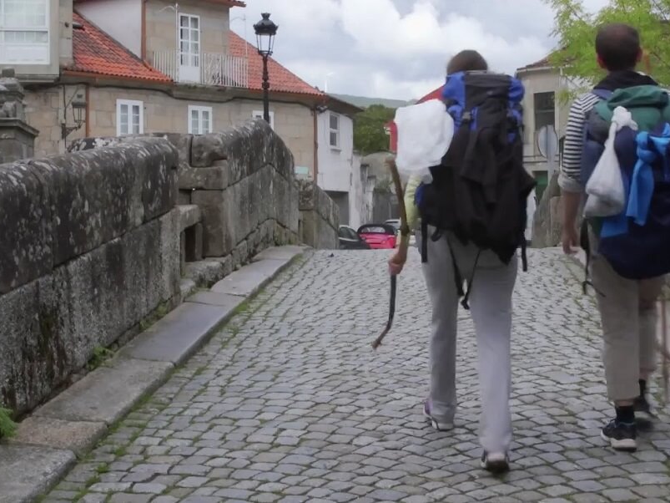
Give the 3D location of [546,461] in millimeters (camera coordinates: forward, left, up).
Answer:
(4264, -865, -860)

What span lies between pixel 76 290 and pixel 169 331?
1.49m

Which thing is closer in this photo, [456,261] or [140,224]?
[456,261]

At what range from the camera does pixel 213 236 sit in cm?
923

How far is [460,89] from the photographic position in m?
4.20

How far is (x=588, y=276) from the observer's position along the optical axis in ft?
15.8

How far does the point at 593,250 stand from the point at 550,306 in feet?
12.6

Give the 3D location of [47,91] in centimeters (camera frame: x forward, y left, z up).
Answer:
(3115, 857, 477)

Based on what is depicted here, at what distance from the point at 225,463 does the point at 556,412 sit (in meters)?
1.65

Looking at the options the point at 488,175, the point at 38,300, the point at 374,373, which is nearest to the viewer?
the point at 488,175

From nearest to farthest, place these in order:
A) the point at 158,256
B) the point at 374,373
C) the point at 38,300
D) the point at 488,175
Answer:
the point at 488,175 < the point at 38,300 < the point at 374,373 < the point at 158,256

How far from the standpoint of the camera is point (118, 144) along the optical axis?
7.08 metres

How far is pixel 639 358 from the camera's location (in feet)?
15.0

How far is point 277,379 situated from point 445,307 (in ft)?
5.55

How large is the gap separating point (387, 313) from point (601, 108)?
3.93m

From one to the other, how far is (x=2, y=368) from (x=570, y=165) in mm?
2516

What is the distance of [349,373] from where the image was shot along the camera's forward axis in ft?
19.6

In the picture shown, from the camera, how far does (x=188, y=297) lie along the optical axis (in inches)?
314

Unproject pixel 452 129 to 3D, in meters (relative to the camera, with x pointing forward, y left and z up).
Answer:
(4.13, -0.47, 0.48)

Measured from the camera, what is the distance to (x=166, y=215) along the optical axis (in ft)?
24.0

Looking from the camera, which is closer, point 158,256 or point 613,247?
point 613,247

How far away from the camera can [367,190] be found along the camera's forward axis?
50.0 m

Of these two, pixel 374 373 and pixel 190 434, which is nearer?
pixel 190 434
